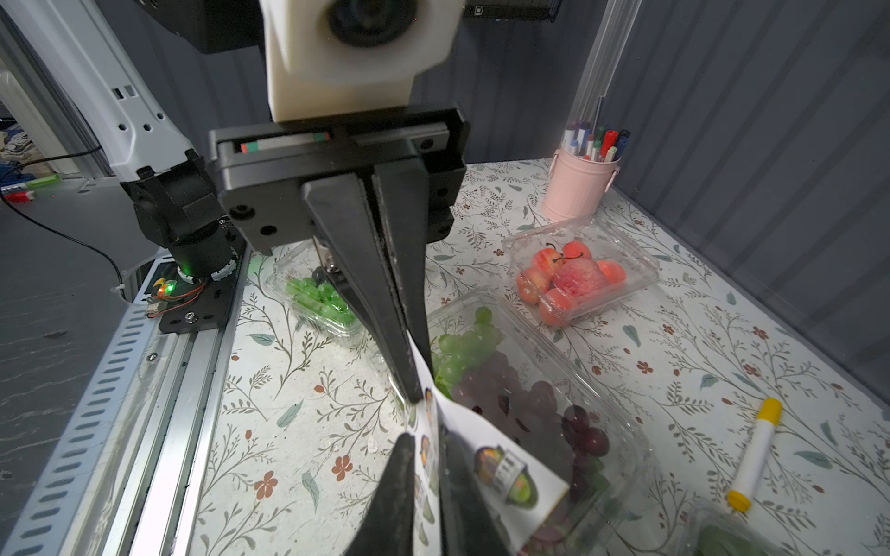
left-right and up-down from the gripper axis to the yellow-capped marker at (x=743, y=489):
10.8 in right, then 7.6 in down
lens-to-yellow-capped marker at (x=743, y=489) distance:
10.8 in
